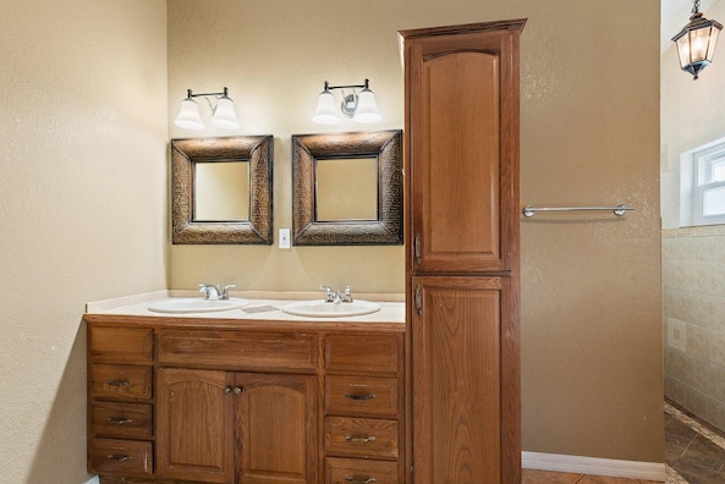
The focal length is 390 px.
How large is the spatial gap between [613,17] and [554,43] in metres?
0.30

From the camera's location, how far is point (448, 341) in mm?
1557

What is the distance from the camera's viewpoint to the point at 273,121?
230cm

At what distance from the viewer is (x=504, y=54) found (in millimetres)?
1531

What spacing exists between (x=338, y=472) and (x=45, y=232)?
156 centimetres

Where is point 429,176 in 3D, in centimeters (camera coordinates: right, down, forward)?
(27, -26, 158)

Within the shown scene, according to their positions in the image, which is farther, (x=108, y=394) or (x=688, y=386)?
(x=688, y=386)

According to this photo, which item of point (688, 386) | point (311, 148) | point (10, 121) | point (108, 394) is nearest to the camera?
point (10, 121)

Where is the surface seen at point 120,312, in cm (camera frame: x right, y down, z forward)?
(-113, 33, 187)

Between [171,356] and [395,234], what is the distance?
1.23 meters

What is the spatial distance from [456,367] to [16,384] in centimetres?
170

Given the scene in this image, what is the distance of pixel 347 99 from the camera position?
219 centimetres

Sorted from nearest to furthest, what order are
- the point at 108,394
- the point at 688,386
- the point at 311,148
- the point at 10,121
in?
the point at 10,121
the point at 108,394
the point at 311,148
the point at 688,386

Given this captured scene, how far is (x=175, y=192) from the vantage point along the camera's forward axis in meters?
2.38

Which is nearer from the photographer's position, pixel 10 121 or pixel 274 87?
pixel 10 121

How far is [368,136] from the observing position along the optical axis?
2.16 m

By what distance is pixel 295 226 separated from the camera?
2255 millimetres

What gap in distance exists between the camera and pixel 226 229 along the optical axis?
7.60ft

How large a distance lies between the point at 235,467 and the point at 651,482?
1973 mm

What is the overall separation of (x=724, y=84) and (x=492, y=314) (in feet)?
7.38

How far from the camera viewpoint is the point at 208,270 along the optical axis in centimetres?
237

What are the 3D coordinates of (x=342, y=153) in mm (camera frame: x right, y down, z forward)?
(-107, -492, 2198)

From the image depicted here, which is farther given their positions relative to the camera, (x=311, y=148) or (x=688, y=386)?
(x=688, y=386)
